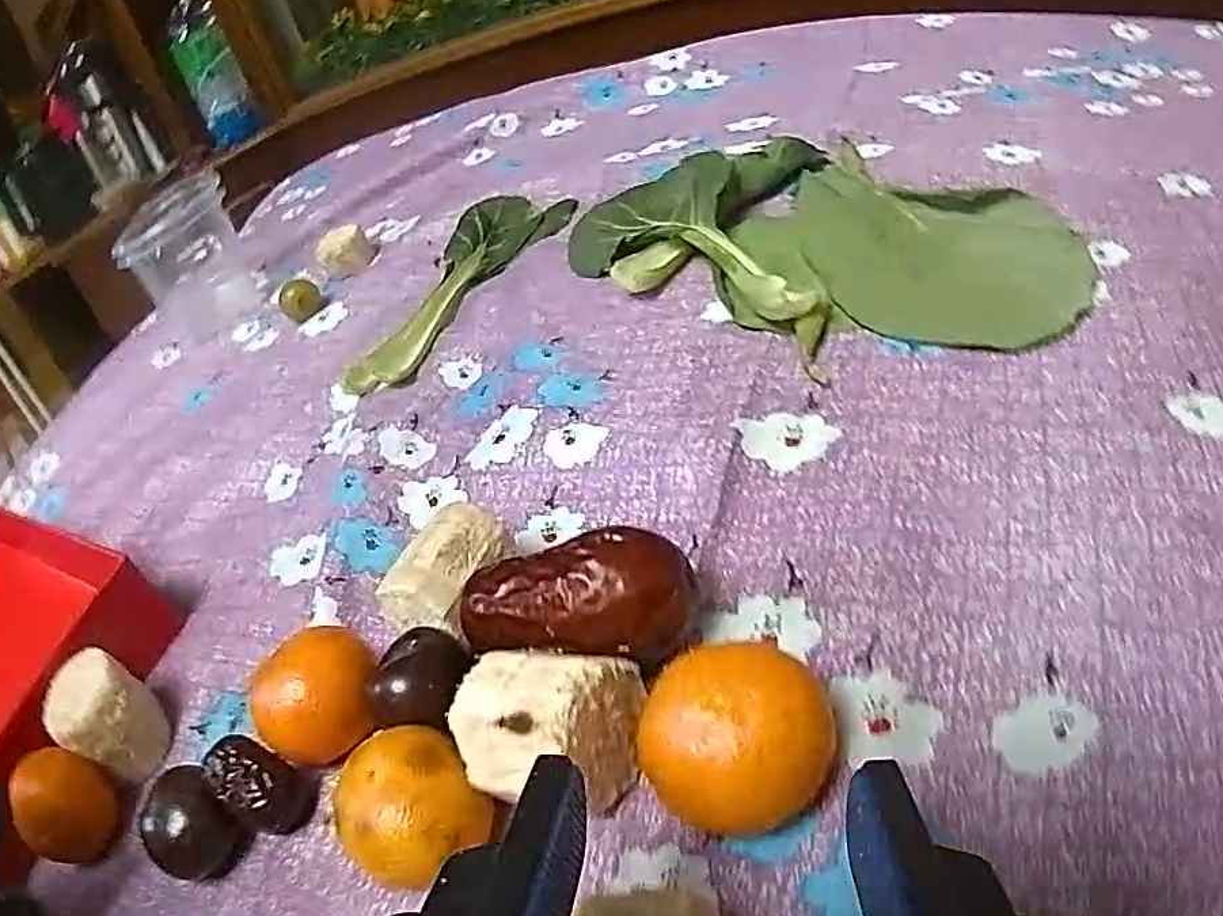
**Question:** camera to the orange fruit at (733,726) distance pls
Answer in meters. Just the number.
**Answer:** 0.138

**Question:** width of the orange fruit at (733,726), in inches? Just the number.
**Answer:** 1.4

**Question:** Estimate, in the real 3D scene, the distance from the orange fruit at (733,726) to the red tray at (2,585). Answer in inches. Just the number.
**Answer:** 14.4

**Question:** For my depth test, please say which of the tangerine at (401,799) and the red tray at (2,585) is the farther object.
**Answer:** red tray

